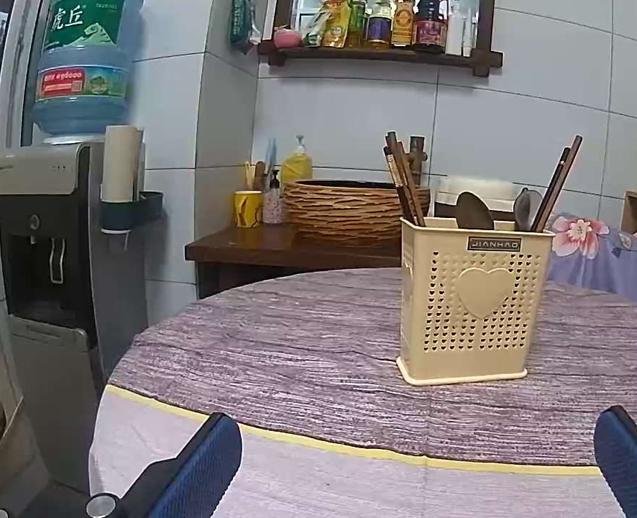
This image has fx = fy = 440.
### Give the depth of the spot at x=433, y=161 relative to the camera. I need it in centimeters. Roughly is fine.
135 centimeters

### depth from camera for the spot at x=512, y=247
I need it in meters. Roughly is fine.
0.38 meters

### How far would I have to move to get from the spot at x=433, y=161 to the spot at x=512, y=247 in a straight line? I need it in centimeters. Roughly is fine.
104 centimeters

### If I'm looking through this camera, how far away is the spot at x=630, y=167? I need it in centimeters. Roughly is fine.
121 centimeters

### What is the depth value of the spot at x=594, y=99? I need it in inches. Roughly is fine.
47 inches

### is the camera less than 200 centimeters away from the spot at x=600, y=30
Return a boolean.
True

